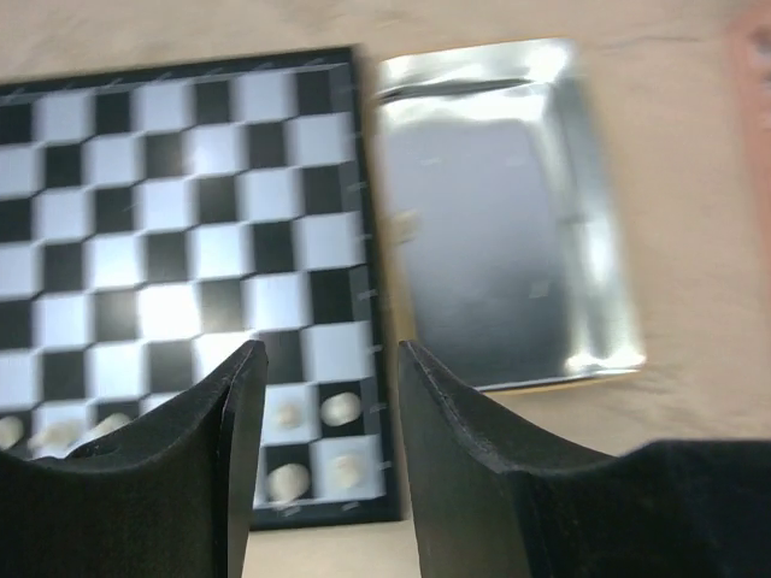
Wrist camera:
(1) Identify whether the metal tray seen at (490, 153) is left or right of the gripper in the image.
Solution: Right.
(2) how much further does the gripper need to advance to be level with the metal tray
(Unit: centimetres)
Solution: 19.0 cm.
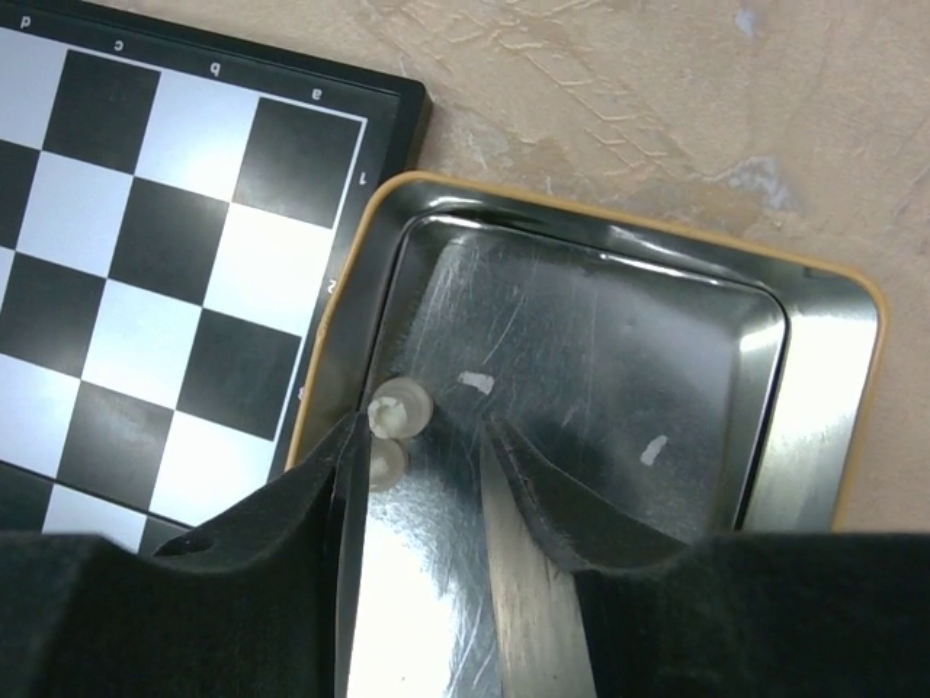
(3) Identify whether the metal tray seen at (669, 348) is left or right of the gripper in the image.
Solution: Right.
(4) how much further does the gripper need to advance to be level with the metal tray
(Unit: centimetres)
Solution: 3.3 cm.
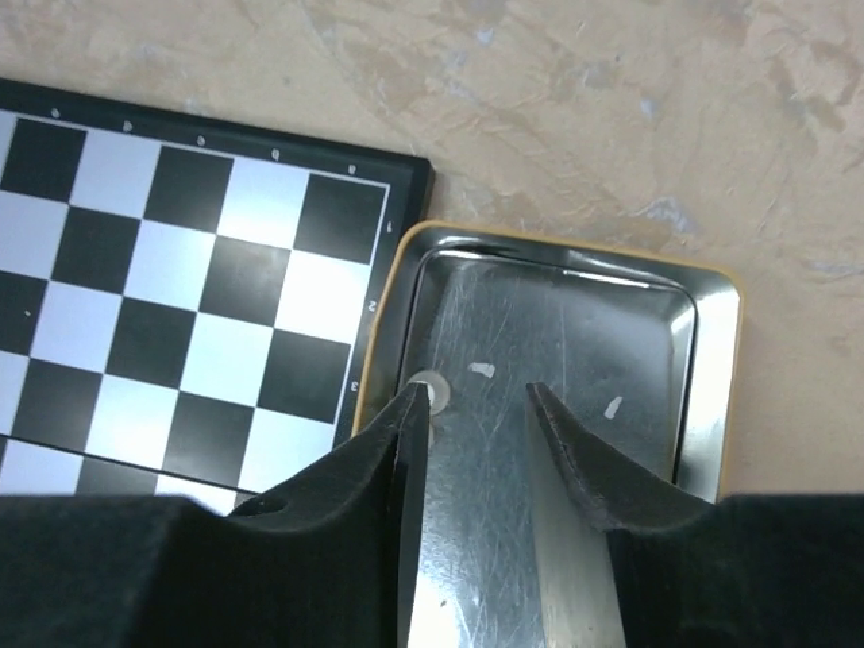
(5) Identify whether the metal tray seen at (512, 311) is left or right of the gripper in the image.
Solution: Right.
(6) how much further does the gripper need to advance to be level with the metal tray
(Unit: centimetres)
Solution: 7.3 cm.
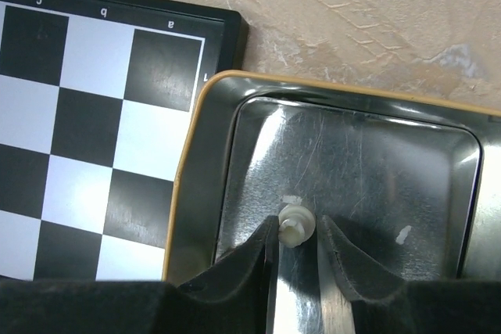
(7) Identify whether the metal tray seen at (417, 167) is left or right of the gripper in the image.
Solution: Right.
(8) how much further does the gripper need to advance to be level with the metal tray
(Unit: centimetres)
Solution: 2.1 cm.
